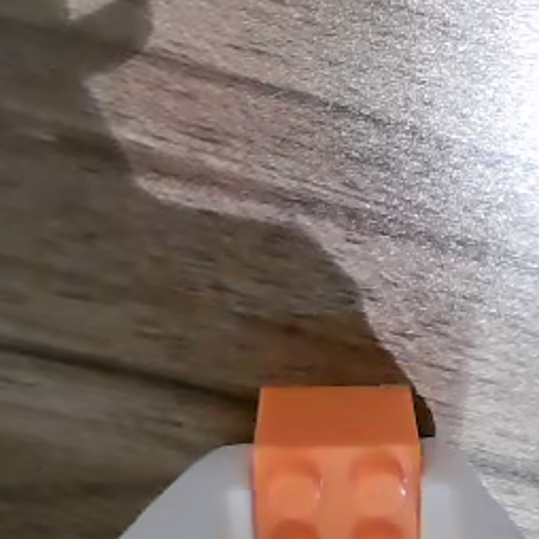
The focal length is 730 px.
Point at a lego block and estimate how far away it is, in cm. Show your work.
Location: (334, 448)
Opposite edges: (255, 523), (416, 523)
Span in the image = 416 − 255 = 161 px
Physical span ≈ 2.0 cm
Distance = focal length × physical span ÷ span in the image = 730 × 2.0 ÷ 161 = 9.1 cm
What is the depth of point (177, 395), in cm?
9.9
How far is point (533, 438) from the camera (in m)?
0.103
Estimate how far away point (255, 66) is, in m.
0.090
